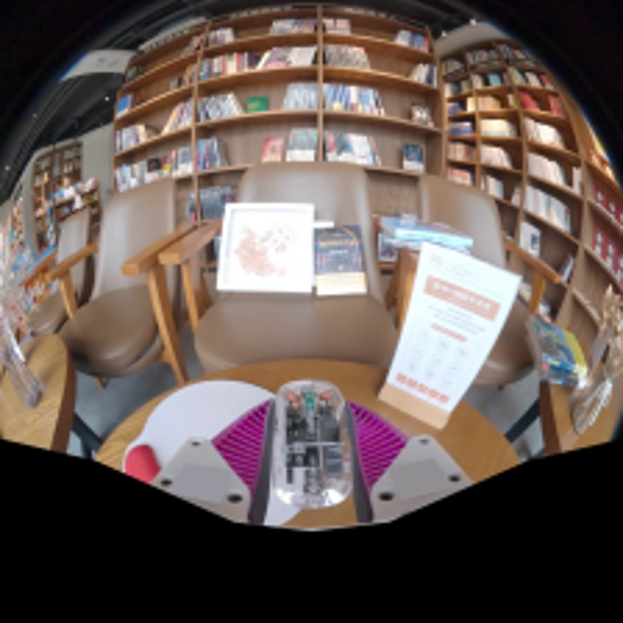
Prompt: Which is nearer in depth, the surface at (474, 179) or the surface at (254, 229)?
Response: The surface at (254, 229).

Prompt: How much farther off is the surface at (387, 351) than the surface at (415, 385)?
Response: Around 0.253 m.

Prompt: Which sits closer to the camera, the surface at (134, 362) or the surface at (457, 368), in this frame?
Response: The surface at (457, 368).

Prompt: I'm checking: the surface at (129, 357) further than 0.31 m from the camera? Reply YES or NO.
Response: YES.

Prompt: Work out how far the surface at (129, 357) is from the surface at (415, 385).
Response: Around 0.684 m.

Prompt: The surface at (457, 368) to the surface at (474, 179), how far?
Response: Around 3.308 m.

